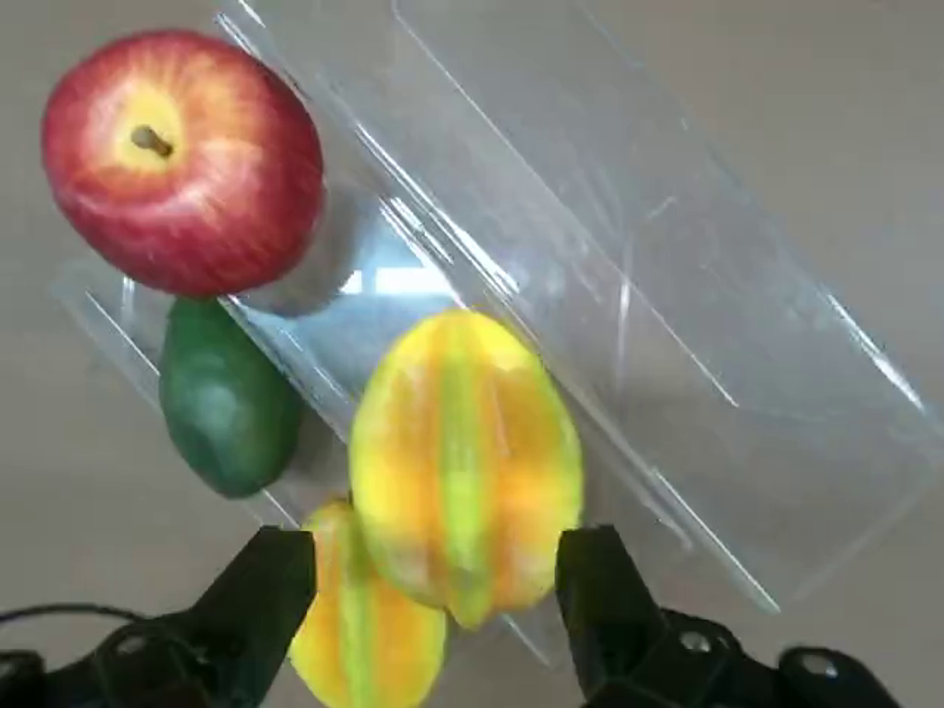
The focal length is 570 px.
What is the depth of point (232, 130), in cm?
15.5
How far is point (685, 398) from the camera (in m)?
0.314
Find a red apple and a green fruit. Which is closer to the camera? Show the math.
Red apple: at (182, 151), depth ≈ 15.4 cm
Green fruit: at (230, 409), depth ≈ 23.6 cm
Depths: 15.4 < 23.6
Closer: red apple
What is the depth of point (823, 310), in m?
0.310
